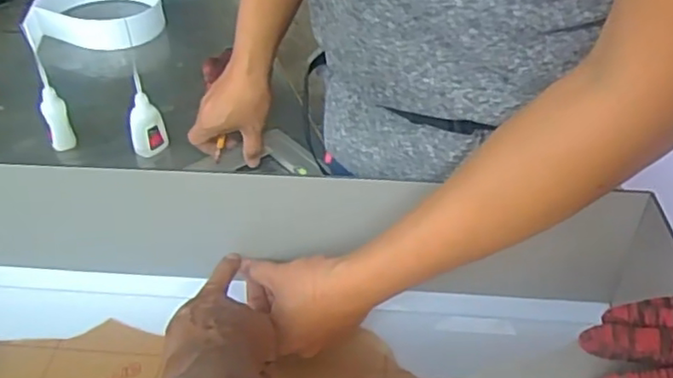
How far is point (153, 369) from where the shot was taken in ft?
1.851

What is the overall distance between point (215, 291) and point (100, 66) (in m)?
0.583

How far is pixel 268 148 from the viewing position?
2.603 ft

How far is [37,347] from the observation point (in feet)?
1.880

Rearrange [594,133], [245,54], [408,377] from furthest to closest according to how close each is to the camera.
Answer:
[245,54] > [408,377] > [594,133]

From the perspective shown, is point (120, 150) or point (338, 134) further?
point (120, 150)

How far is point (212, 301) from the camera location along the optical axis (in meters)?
0.500

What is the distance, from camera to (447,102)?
0.479m

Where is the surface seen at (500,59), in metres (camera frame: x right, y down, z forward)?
(0.113, -0.090, 0.444)

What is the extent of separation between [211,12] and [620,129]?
830 millimetres

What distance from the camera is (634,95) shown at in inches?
13.75

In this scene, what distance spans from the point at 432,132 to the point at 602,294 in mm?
228

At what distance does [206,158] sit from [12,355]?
1.008 ft

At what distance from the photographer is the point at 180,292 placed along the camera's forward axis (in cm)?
61.4

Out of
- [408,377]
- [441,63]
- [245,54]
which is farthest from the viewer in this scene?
[245,54]

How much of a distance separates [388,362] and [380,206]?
5.59 inches

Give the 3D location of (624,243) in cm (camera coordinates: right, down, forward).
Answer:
(26.4, 5.0, 59.1)

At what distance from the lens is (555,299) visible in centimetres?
60.4

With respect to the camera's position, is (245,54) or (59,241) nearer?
(59,241)

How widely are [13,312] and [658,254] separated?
0.617 m

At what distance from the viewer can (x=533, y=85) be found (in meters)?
0.456

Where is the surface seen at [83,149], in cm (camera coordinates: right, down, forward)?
(-31.4, -4.9, 80.0)

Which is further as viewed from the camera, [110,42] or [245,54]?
[110,42]
